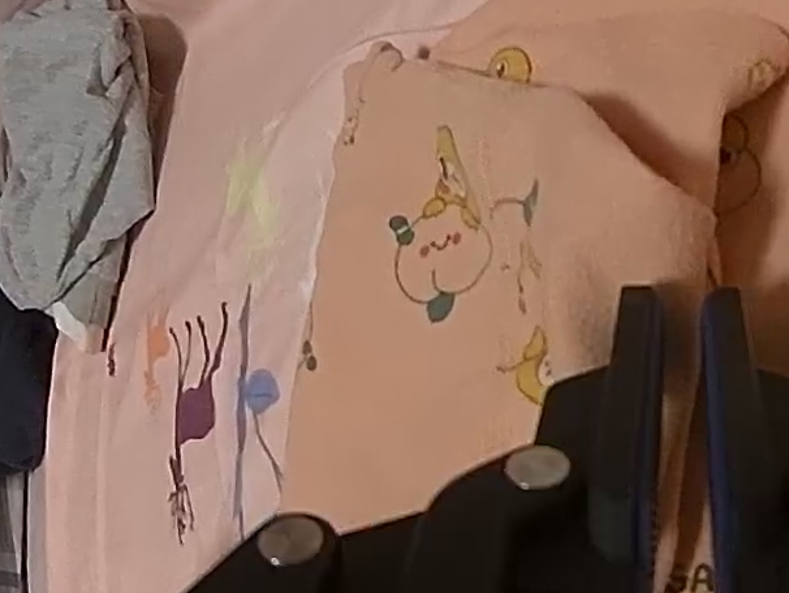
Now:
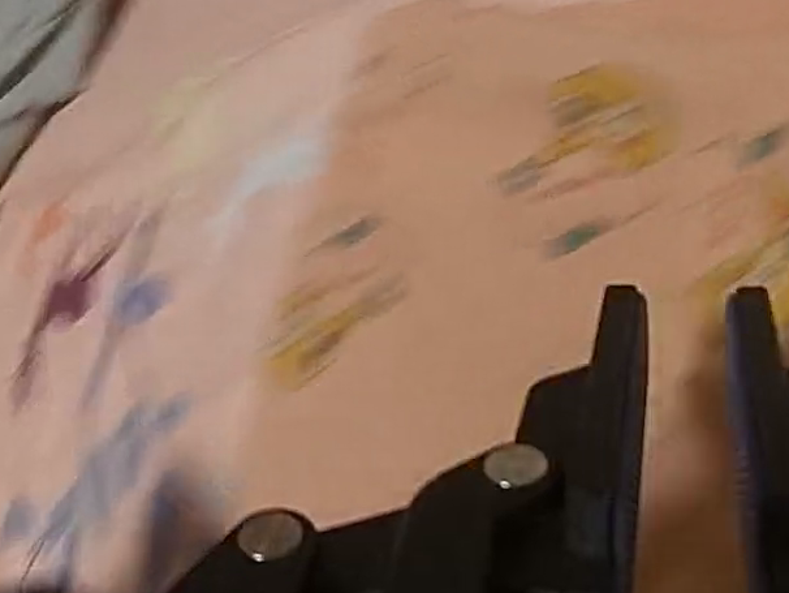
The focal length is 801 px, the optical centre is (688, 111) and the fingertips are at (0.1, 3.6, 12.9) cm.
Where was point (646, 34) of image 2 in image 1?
out of view
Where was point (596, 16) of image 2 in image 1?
out of view
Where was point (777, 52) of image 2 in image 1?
out of view
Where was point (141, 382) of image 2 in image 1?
[278, 473]
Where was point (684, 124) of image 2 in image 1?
[727, 22]
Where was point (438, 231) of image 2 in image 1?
[503, 225]
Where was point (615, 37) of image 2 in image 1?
out of view
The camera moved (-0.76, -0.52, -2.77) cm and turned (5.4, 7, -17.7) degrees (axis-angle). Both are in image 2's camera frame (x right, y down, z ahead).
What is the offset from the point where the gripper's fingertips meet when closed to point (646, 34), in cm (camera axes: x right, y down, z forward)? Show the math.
Same point in image 1: out of view, so can't triangulate
Estimated depth ≈ 20.4 cm
Right of the camera = (x − centre x) × depth / focal length = (646 − 688) × 20.4 / 801 = -1.1 cm
Down from the camera = (y − centre y) × depth / focal length = (34 − 111) × 20.4 / 801 = -2.0 cm
From the fingertips = (right, down, depth) − fingertips = (-1.1, -2.0, 20.4) − (0.1, 3.6, 12.9) = (-1.2, -5.6, 7.5) cm
Between the fingers? no
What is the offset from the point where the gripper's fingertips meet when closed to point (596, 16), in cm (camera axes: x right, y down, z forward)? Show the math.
Same point in image 1: out of view, so can't triangulate
Estimated depth ≈ 22.5 cm
Right of the camera = (x − centre x) × depth / focal length = (596 − 688) × 22.5 / 801 = -2.6 cm
Down from the camera = (y − centre y) × depth / focal length = (16 − 111) × 22.5 / 801 = -2.7 cm
From the fingertips = (right, down, depth) − fingertips = (-2.6, -2.7, 22.5) − (0.1, 3.6, 12.9) = (-2.7, -6.3, 9.6) cm
Between the fingers? no
